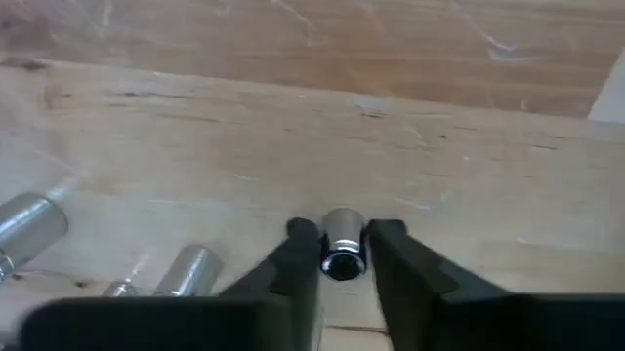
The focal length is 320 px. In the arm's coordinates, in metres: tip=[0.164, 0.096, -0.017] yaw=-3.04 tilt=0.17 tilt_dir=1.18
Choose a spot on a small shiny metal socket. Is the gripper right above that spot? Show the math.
Small shiny metal socket: pixel (342, 255)
Where the gripper would land: (348, 229)
Offset right in the image ≈ -0.002 m
Offset up in the image ≈ 0.003 m
Image right, in the arm's axes = (cos(yaw), sin(yaw)) = (cos(-3.04), sin(-3.04)) = (-0.995, -0.101)
Image up, in the arm's axes = (-sin(yaw), cos(yaw)) = (0.101, -0.995)
Move = offset right × image right + offset up × image up = -0.002 × (-0.995, -0.101) + 0.003 × (0.101, -0.995) = (0.002, -0.003) m
New position = tip + move = (0.164, 0.096) + (0.002, -0.003) = (0.166, 0.093) m
Length of the move = √(0.002² + (-0.003)²) = 0.004 m
Lined up (within 0.02 m)? 0.004 < 0.02, so yes
